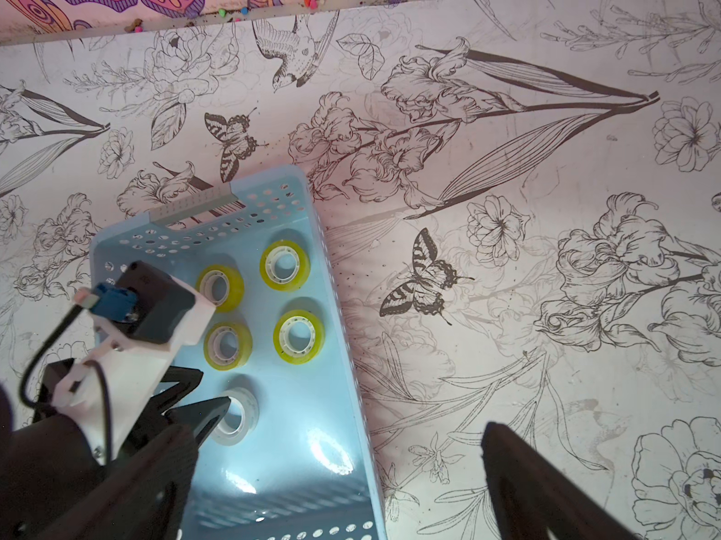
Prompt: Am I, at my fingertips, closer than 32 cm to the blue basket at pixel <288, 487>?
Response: yes

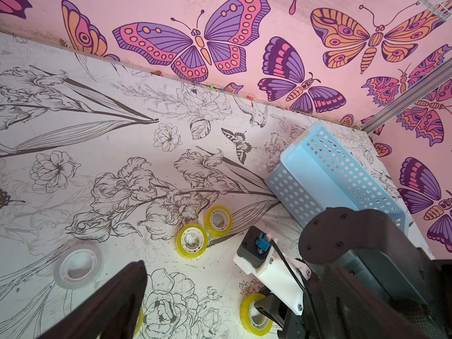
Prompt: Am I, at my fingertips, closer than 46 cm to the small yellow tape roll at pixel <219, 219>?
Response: yes

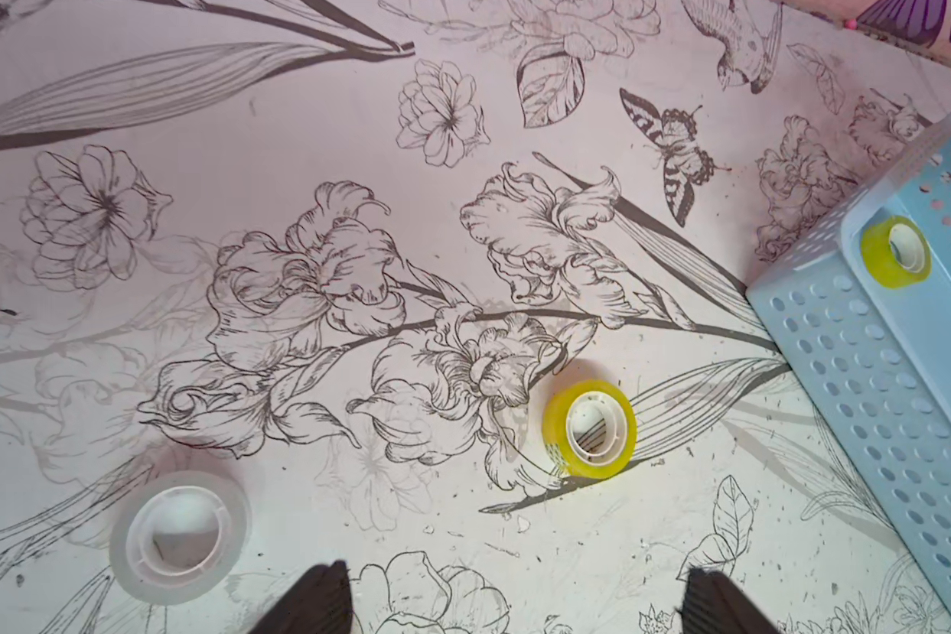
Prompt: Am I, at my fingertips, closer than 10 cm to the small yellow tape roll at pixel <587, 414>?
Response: no

